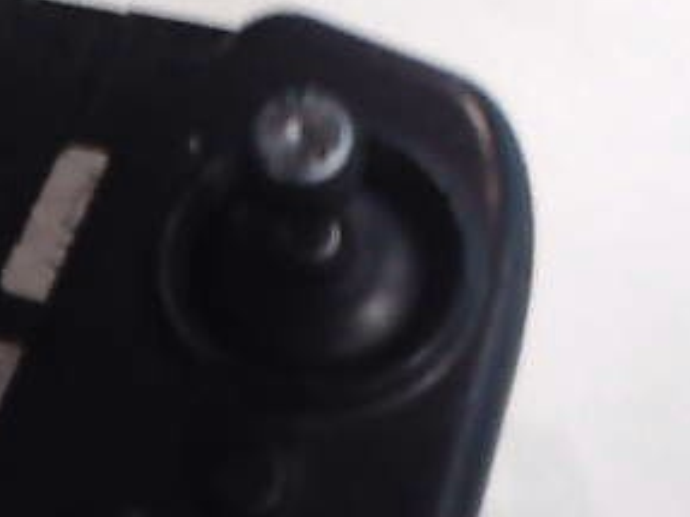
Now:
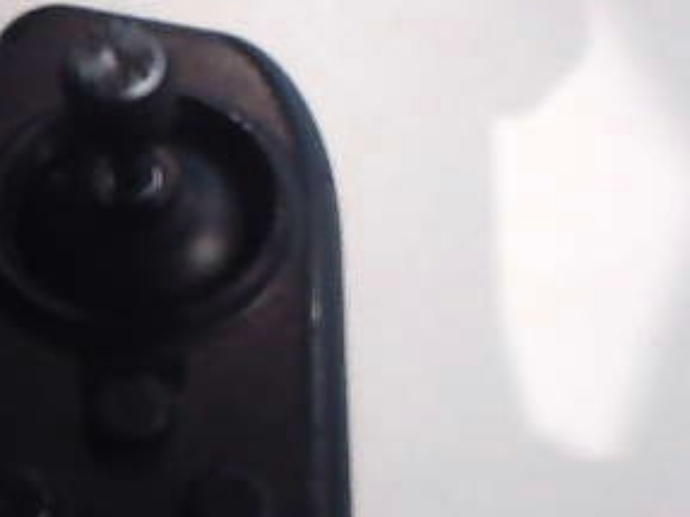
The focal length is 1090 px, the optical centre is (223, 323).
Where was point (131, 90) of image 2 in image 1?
moved
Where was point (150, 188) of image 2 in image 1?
moved
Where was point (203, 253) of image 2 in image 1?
moved
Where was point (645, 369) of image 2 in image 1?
out of view
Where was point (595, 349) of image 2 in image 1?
out of view
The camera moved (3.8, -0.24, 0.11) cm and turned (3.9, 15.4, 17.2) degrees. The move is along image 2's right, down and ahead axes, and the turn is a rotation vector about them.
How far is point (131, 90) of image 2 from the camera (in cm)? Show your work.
In image 1: it moved, so can't triangulate
Depth by eye ≈ 8.8 cm
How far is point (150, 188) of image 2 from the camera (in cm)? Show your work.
In image 1: it moved, so can't triangulate
Depth by eye ≈ 9.7 cm
